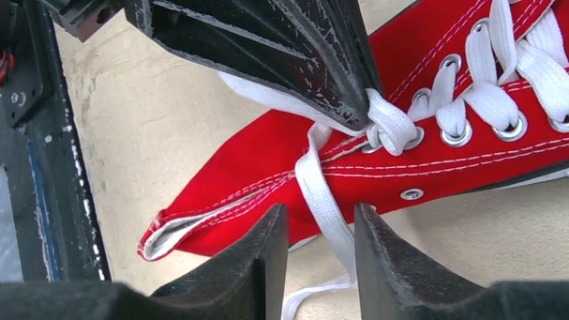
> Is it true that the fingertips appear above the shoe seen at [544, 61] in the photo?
No.
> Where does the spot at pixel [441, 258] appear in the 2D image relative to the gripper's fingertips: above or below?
In the 2D image, the spot at pixel [441, 258] is below the gripper's fingertips.
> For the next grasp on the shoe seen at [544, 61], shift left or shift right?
Should be right.
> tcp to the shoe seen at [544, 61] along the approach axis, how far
About 0.8 inches.
